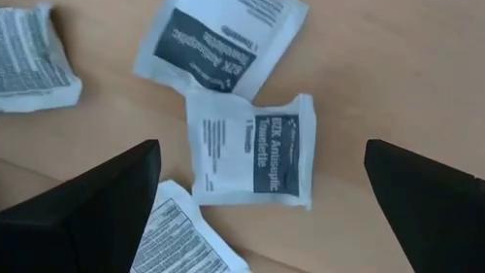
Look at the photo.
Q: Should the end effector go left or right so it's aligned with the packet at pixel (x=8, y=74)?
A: Left
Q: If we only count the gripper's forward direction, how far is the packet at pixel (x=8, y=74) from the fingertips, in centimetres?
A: 2.2 centimetres
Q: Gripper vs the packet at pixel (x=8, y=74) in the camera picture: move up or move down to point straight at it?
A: Up
